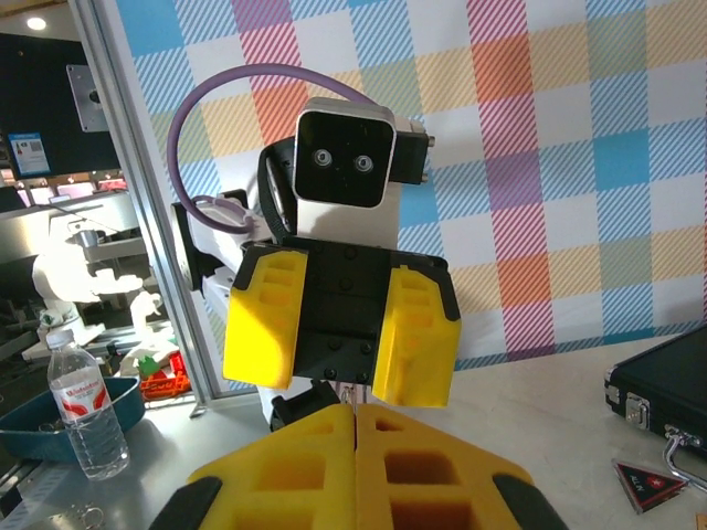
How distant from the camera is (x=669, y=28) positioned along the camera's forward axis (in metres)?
0.651

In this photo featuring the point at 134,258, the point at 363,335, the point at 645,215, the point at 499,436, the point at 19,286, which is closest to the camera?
the point at 363,335

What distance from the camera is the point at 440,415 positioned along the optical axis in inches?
24.85

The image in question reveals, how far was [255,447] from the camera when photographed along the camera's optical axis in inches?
2.87

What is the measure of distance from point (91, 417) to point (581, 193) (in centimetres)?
83.2

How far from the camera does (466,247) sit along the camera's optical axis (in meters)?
0.744

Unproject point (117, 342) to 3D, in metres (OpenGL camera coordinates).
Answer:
(-0.638, -0.211, -1.193)

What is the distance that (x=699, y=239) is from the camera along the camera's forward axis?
0.734 m

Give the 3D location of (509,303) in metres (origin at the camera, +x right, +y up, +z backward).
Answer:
(0.286, -0.065, -0.769)

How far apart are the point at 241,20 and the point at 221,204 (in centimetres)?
33.7

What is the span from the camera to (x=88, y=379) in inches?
24.07

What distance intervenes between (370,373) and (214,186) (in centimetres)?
60.6

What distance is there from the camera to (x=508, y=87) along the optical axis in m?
0.677

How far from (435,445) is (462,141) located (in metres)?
0.691

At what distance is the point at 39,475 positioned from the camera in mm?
677

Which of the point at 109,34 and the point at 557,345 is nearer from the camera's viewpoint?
the point at 109,34

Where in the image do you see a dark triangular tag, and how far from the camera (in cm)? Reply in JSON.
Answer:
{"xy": [646, 484], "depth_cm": 44.0}

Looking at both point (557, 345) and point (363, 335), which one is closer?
point (363, 335)
